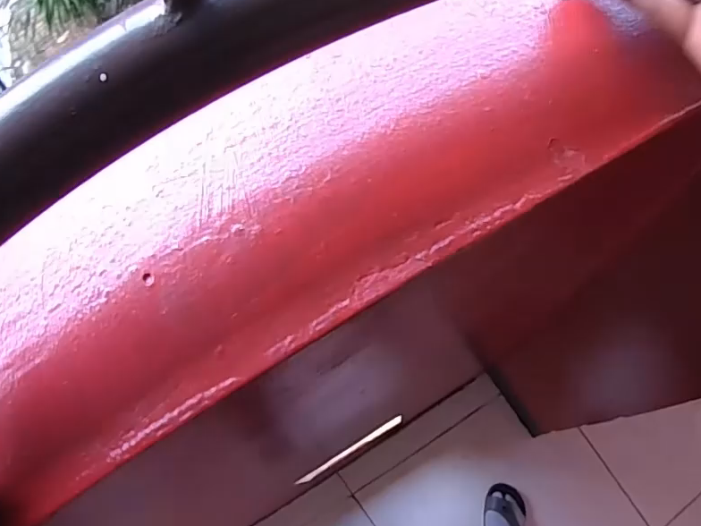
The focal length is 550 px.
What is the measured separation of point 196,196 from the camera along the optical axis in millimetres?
241

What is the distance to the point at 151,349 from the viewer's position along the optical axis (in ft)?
0.715

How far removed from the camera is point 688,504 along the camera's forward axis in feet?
3.860

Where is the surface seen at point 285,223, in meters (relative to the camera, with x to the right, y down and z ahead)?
(-0.028, -0.017, 0.234)

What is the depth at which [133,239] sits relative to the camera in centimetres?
23.5

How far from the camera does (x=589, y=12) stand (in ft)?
0.894

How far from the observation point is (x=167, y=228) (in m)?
0.237

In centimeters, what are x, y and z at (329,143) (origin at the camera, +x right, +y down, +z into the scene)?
(-1.1, -5.4, 24.6)

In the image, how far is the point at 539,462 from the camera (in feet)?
4.389

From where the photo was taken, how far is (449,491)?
132.3 cm

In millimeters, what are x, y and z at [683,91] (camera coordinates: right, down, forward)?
(175, -98, 249)

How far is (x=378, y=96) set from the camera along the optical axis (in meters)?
0.253
